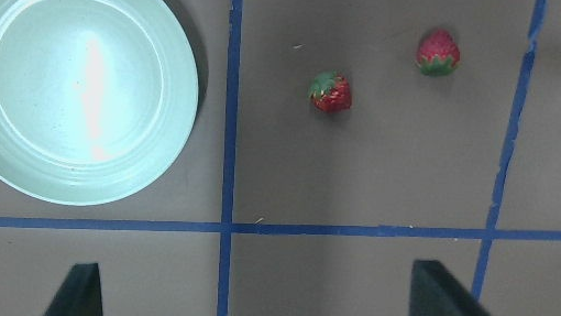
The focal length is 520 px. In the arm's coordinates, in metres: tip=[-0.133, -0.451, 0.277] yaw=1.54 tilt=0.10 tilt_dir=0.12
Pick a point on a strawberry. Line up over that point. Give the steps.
Strawberry: pixel (330, 90)
Spot straight below the gripper: (233, 92)
Gap right in the picture ≈ 0.075 m
Gap up in the picture ≈ 0.005 m
Picture right, in the arm's axes = (cos(yaw), sin(yaw)) = (cos(1.54), sin(1.54)) = (0.031, 1.000)
Picture up, in the arm's axes = (-sin(yaw), cos(yaw)) = (-1.000, 0.031)
Move = gap right * picture right + gap up * picture up = 0.075 * (0.031, 1.000) + 0.005 * (-1.000, 0.031) = (-0.003, 0.075) m
Goal = tip + move = (-0.133, -0.451) + (-0.003, 0.075) = (-0.136, -0.376) m
Distance to move = sqrt((-0.003)^2 + 0.075^2) = 0.075 m
Lined up already (within 0.02 m)? 0.075 >= 0.02, so no
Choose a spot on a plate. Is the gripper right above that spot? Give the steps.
Plate: pixel (70, 68)
Spot straight below the gripper: (233, 92)
Gap right in the picture ≈ -0.132 m
Gap up in the picture ≈ 0.023 m
Picture right, in the arm's axes = (cos(yaw), sin(yaw)) = (cos(1.54), sin(1.54)) = (0.031, 1.000)
Picture up, in the arm's axes = (-sin(yaw), cos(yaw)) = (-1.000, 0.031)
Move = gap right * picture right + gap up * picture up = -0.132 * (0.031, 1.000) + 0.023 * (-1.000, 0.031) = (-0.027, -0.131) m
Goal = tip + move = (-0.133, -0.451) + (-0.027, -0.131) = (-0.160, -0.582) m
Distance to move = sqrt((-0.027)^2 + (-0.131)^2) = 0.134 m
Lined up (within 0.02 m)? 0.134 >= 0.02, so no
